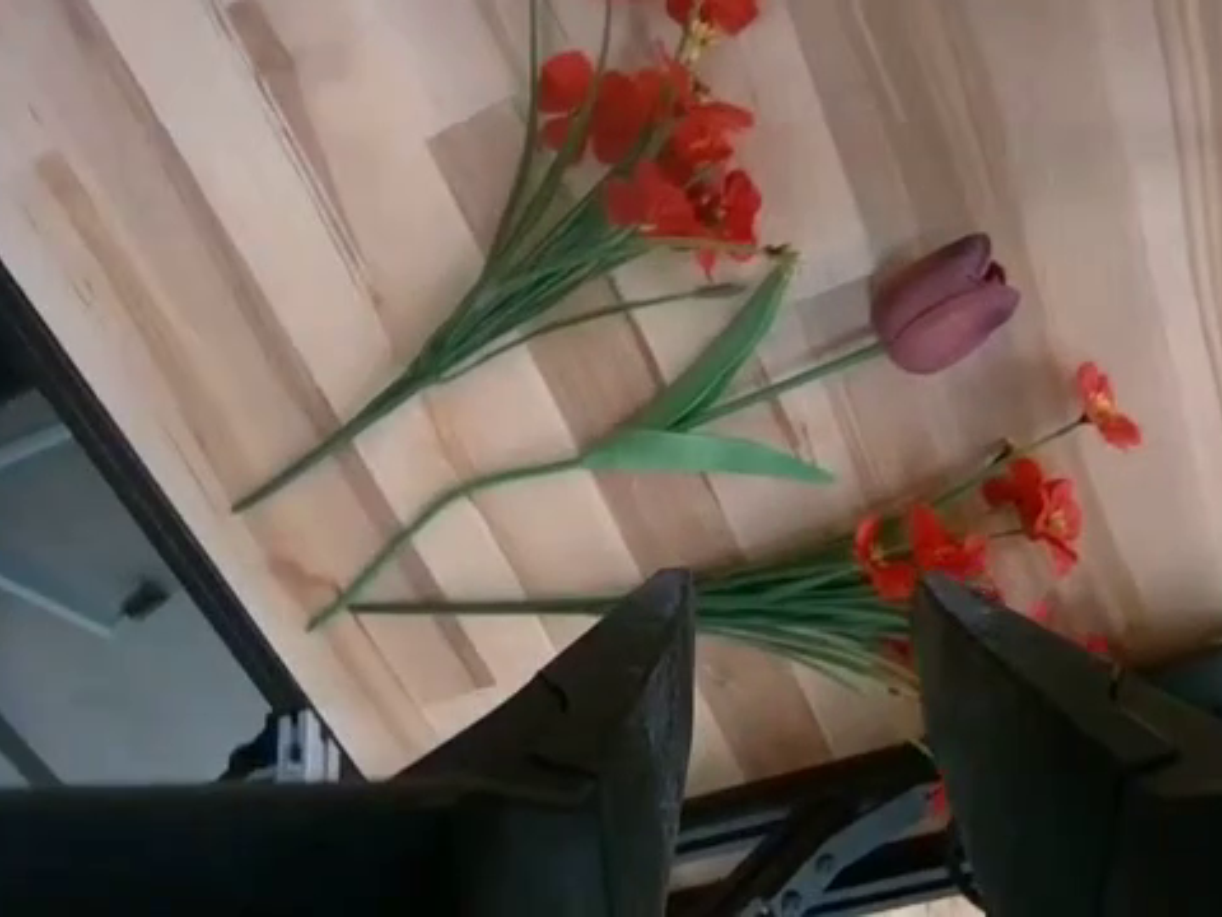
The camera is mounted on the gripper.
For the maroon tulip, the width is 4.3cm.
By my estimate, the maroon tulip is 26.4cm from the camera.
